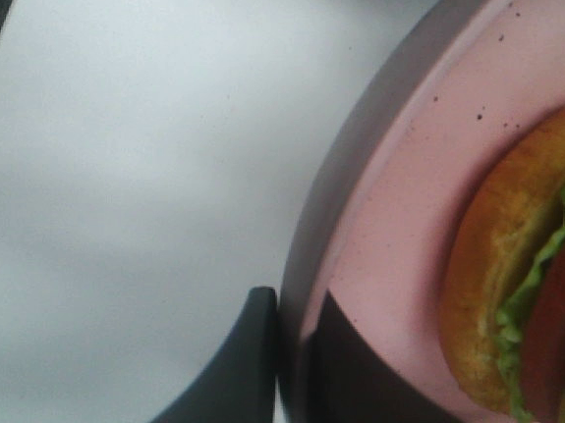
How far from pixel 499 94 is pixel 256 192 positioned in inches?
5.22

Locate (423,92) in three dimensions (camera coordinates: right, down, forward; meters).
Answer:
(0.022, -0.019, 0.076)

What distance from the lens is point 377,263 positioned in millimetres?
127

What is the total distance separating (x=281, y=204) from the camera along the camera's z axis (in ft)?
0.79

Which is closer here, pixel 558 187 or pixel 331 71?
pixel 558 187

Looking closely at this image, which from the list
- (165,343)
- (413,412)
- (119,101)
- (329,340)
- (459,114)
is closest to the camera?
(413,412)

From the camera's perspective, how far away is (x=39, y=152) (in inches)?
7.32

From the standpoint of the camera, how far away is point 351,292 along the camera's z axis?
0.412ft

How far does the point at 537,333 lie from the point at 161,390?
18.9cm

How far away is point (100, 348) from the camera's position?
0.753 feet

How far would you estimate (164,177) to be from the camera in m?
0.21

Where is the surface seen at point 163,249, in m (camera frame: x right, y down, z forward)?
(-0.054, 0.017, 0.223)

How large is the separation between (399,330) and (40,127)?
145 millimetres

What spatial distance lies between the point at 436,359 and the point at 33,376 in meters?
0.17

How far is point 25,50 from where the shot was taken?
0.563 ft

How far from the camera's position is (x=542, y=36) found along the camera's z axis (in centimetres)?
11.1

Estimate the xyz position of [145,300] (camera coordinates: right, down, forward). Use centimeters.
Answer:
(-6.3, 4.1, 22.9)

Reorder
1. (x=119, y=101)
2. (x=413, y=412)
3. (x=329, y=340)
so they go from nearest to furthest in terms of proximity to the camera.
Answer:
1. (x=413, y=412)
2. (x=329, y=340)
3. (x=119, y=101)

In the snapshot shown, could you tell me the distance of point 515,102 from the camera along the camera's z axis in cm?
12.1

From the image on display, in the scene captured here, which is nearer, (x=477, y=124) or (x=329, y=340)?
(x=329, y=340)

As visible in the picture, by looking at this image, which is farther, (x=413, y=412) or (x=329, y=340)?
(x=329, y=340)

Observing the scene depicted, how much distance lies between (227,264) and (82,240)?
2.67 inches

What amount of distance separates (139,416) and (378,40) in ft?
0.72
